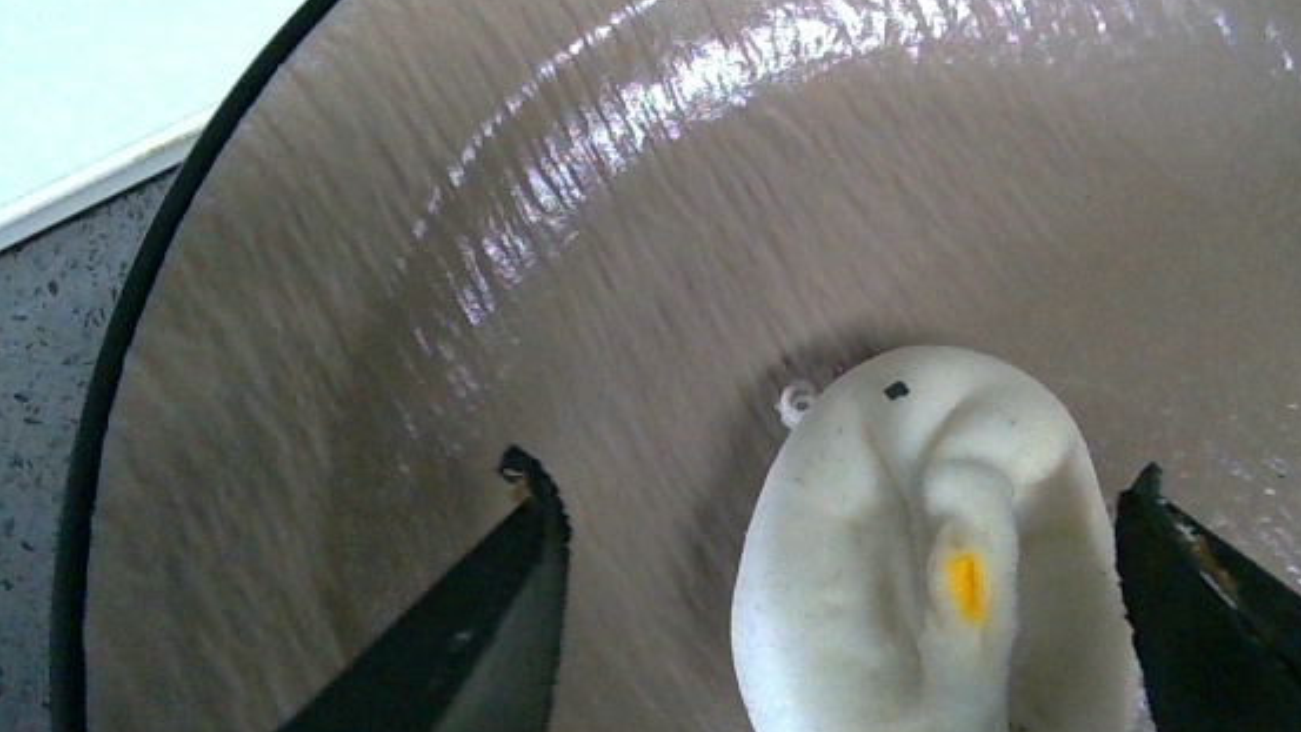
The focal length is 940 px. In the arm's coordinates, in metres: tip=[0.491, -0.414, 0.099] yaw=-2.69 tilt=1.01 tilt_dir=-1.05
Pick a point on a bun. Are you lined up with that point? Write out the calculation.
Bun: at (925, 603)
Where the gripper would land if lowered vertically: (829, 534)
Offset right in the image ≈ 0.010 m
Offset up in the image ≈ -0.008 m
Image right, in the arm's axes = (cos(yaw), sin(yaw)) = (cos(-2.69), sin(-2.69)) = (-0.900, -0.436)
Image up, in the arm's axes = (-sin(yaw), cos(yaw)) = (0.436, -0.900)
Move = offset right × image right + offset up × image up = 0.010 × (-0.900, -0.436) + (-0.008) × (0.436, -0.900) = (-0.012, 0.003) m
Goal = tip + move = (0.491, -0.414) + (-0.012, 0.003) = (0.479, -0.411) m
Length of the move = √((-0.012)² + 0.003²) = 0.012 m
Lined up (within 0.02 m)? 0.012 < 0.02, so yes
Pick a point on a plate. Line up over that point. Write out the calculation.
Plate: at (704, 168)
Where the gripper would land if lowered vertically: (829, 534)
Offset right in the image ≈ -0.018 m
Offset up in the image ≈ 0.060 m
Image right, in the arm's axes = (cos(yaw), sin(yaw)) = (cos(-2.69), sin(-2.69)) = (-0.900, -0.436)
Image up, in the arm's axes = (-sin(yaw), cos(yaw)) = (0.436, -0.900)
Move = offset right × image right + offset up × image up = -0.018 × (-0.900, -0.436) + 0.060 × (0.436, -0.900) = (0.042, -0.046) m
Goal = tip + move = (0.491, -0.414) + (0.042, -0.046) = (0.533, -0.460) m
Length of the move = √(0.042² + (-0.046)²) = 0.062 m
Already lined up (within 0.02 m)? 0.062 ≥ 0.02, so no
